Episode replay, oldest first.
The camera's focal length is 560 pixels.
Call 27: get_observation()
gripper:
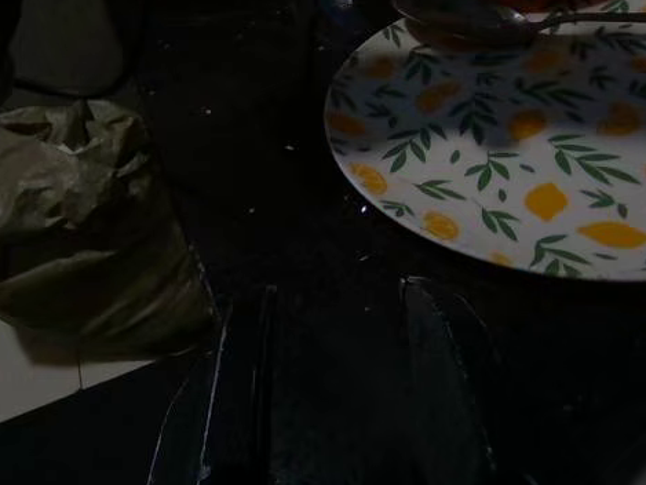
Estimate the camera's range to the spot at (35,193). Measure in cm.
76.9 cm

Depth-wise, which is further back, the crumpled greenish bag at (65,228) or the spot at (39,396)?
the spot at (39,396)

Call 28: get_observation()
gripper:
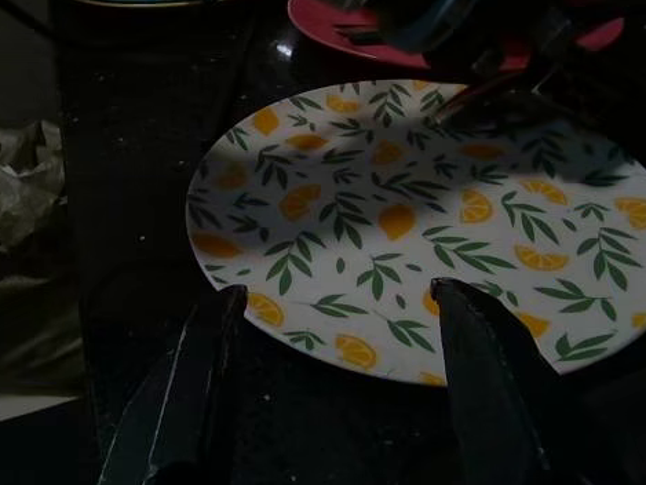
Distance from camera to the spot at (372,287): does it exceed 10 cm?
yes

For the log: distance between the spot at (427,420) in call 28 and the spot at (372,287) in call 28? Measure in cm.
5.2 cm

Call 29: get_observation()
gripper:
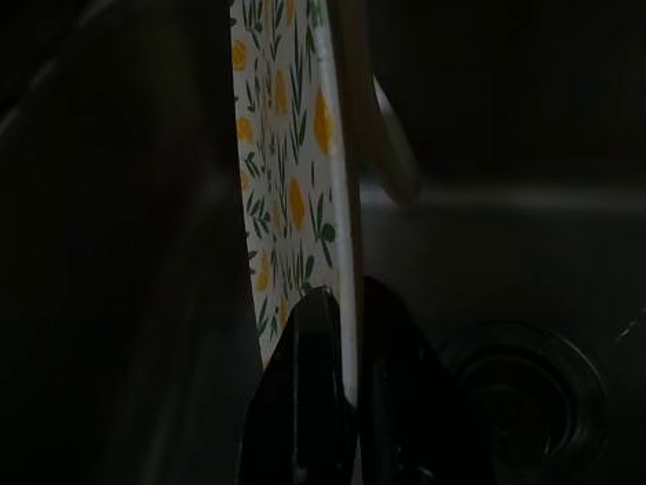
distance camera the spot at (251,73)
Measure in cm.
17.5 cm

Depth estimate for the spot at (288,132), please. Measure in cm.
13.3 cm

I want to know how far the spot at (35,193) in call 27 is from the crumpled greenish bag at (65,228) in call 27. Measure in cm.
6.3 cm

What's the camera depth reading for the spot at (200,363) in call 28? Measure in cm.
8.2 cm

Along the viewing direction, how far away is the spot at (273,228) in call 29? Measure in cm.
17.5 cm

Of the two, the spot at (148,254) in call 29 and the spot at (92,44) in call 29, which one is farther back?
the spot at (148,254) in call 29

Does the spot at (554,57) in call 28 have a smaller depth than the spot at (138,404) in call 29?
yes

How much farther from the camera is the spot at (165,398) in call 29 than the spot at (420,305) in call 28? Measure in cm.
16.0 cm

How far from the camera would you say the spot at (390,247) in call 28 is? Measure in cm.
22.2 cm

